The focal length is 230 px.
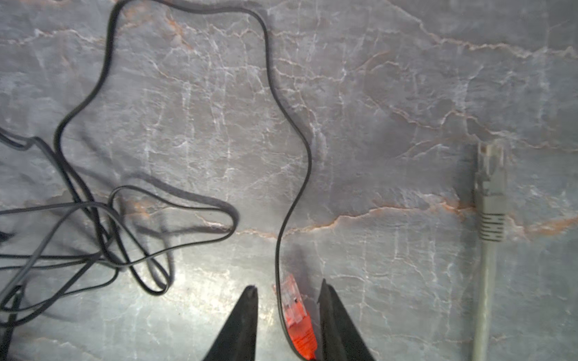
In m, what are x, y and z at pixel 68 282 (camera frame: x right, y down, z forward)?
(-0.130, 0.056, 0.140)

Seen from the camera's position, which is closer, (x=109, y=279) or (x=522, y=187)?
(x=522, y=187)

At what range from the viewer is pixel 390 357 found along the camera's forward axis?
0.137 metres

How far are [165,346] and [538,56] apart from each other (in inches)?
9.44

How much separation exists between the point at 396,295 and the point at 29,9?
23.3cm

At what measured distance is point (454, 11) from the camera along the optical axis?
10.1 centimetres

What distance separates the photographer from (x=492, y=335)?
13.1 cm

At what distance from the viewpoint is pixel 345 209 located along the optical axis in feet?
0.399

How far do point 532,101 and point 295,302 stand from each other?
14.8 cm

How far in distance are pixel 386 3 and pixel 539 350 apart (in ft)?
0.612

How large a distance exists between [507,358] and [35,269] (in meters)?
0.270

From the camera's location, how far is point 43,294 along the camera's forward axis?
143mm

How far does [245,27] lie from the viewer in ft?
0.351

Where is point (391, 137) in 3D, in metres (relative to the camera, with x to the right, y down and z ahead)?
(0.050, -0.020, 0.113)

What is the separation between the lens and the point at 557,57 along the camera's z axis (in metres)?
0.102

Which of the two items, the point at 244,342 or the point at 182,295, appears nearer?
the point at 244,342

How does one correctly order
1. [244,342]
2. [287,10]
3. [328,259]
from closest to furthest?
[244,342]
[287,10]
[328,259]

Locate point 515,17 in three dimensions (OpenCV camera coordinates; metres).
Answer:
(0.100, -0.068, 0.100)

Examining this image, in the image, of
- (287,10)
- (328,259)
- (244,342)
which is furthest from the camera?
(328,259)

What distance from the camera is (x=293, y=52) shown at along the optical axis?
10.8 centimetres

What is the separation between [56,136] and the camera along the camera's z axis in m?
0.122

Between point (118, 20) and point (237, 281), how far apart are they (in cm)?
13.9

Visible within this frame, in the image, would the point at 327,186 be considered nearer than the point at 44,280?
Yes
